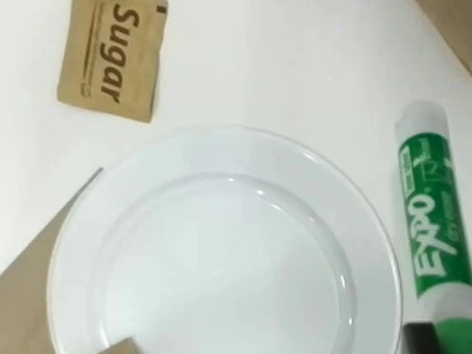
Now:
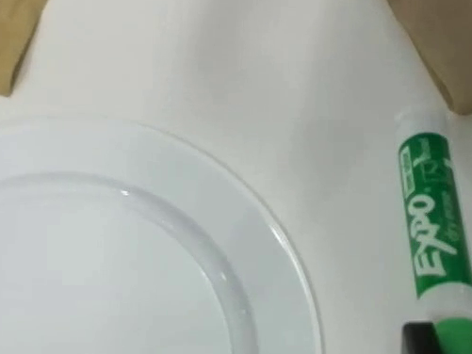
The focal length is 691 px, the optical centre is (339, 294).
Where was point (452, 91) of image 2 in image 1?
[471, 65]
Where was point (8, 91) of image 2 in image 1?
[149, 118]
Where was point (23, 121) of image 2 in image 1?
[164, 140]
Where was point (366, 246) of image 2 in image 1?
hidden
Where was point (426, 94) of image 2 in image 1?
[452, 69]
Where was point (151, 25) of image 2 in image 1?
[239, 50]
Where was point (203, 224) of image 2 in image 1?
[301, 195]
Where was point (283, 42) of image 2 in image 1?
[338, 46]
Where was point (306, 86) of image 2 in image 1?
[361, 77]
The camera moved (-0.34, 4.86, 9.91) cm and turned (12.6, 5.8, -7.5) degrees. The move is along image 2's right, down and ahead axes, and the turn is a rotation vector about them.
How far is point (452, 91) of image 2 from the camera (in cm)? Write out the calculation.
In image 1: (471, 65)
Lens distortion: small
Without the rotation = (471, 65) rotated by (-12.6, -5.8, 7.5) degrees = (413, 240)
Shift in y = 240 − 91 = 149 px
Pixels from centre = 240 − 294 = -54 px
Depth = (focal length × move down − pixels from centre × move ahead) / shift = (691 × 4.86 − (-54) × 9.91) / 149 = (3358.26 − (-535.14)) / 149 = 3893.4 / 149 = 26.1 cm
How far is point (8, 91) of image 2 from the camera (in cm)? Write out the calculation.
In image 1: (149, 118)
Lens distortion: small
Without the rotation = (149, 118) rotated by (-12.6, -5.8, 7.5) degrees = (94, 243)
Shift in y = 243 − 91 = 152 px
Pixels from centre = 243 − 294 = -51 px
Depth = (focal length × move down − pixels from centre × move ahead) / shift = (691 × 4.86 − (-51) × 9.91) / 152 = (3358.26 − (-505.41)) / 152 = 3863.67 / 152 = 25.4 cm
